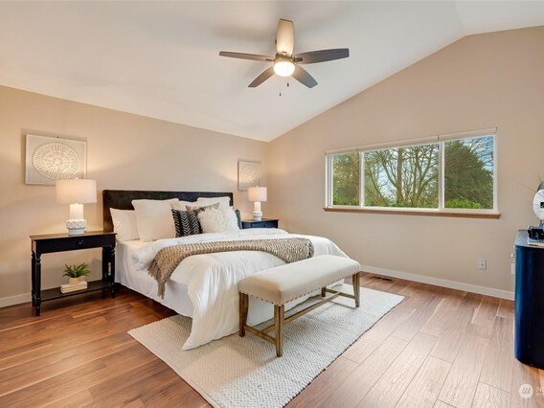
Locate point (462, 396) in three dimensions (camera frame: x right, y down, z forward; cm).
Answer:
(113, 114, 162)

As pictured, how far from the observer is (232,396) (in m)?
1.66

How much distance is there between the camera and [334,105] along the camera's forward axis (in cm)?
458

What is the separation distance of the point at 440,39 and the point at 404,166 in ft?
5.17

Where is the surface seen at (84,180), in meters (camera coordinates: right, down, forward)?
(-1.97, -0.25, 3.07)

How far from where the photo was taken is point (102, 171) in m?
3.63

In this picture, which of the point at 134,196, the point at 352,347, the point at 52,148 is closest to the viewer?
the point at 352,347

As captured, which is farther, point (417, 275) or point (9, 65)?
point (417, 275)

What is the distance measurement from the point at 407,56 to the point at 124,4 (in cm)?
319

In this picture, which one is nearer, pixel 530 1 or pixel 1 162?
pixel 530 1

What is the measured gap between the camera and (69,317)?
2761 mm

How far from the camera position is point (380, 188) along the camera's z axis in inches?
167

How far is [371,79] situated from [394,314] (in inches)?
123

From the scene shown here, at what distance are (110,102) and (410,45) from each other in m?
3.71

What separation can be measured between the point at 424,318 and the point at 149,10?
12.1ft

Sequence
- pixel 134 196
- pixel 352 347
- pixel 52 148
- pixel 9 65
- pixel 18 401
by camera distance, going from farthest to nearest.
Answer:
pixel 134 196
pixel 52 148
pixel 9 65
pixel 352 347
pixel 18 401

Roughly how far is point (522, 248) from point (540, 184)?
1.13 meters

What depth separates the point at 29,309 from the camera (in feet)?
9.65

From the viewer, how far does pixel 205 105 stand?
13.2ft

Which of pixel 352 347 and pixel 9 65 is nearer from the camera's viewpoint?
pixel 352 347

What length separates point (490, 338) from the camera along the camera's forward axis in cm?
225

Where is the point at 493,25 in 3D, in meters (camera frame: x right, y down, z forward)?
(2.42, -1.94, 2.97)

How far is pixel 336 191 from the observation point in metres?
4.74
